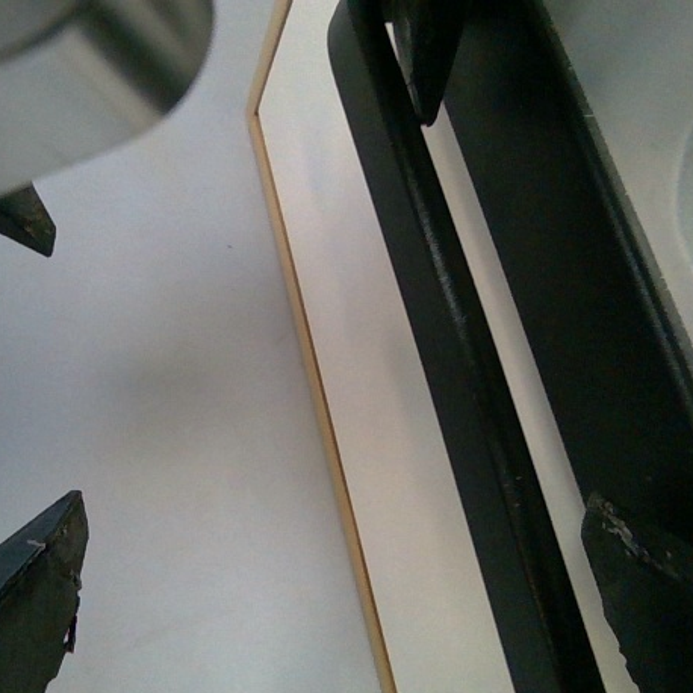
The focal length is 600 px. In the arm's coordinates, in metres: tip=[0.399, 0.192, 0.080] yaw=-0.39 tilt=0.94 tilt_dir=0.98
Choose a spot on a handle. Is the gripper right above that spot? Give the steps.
Handle: at (454, 379)
Going straight down, the gripper lands at: (186, 564)
Error right in the image ≈ 0.015 m
Error up in the image ≈ 0.018 m
Image right, in the arm's axes = (cos(yaw), sin(yaw)) = (cos(-0.39), sin(-0.39)) = (0.925, -0.380)
Image up, in the arm's axes = (-sin(yaw), cos(yaw)) = (0.380, 0.925)
Move = error right * image right + error up * image up = 0.015 * (0.925, -0.380) + 0.018 * (0.380, 0.925) = (0.021, 0.011) m
Goal = tip + move = (0.399, 0.192) + (0.021, 0.011) = (0.420, 0.203) m
Length of the move = sqrt(0.021^2 + 0.011^2) = 0.024 m
Lined up (within 0.02 m)? 0.024 >= 0.02, so no
